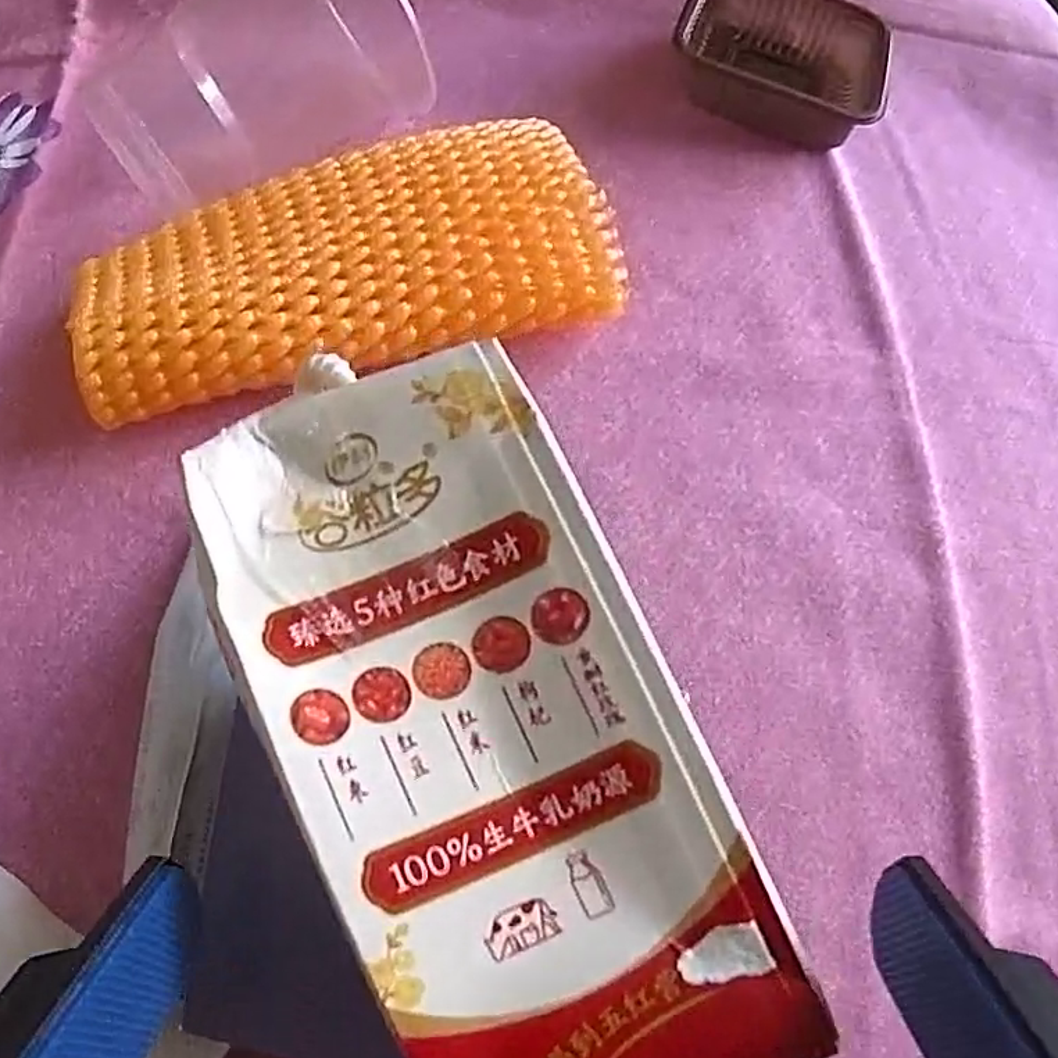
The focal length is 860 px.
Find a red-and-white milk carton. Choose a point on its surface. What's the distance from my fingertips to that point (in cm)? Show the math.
Where the fingertips would meet: at (530, 858), depth ≈ 13.1 cm
Red-and-white milk carton: at (500, 783), depth ≈ 10.8 cm
Ahead = object depth − fingertip depth = 10.8 − 13.1 = -2.3 cm
Right of the fingertips ≈ -0.4 cm
Down from the fingertips ≈ -1.6 cm
Straight-line distance = √(ahead² + right² + down²) = √((-2.3)² + (-0.4)² + (-1.6)²) = 2.8 cm
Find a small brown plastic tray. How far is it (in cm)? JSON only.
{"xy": [785, 54], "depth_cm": 22.8}
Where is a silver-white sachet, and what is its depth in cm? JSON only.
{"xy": [174, 728], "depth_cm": 16.7}
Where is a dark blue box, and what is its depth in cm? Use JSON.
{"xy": [278, 922], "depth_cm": 13.2}
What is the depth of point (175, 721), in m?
0.167
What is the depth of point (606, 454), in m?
0.211
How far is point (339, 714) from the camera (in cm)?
10.6
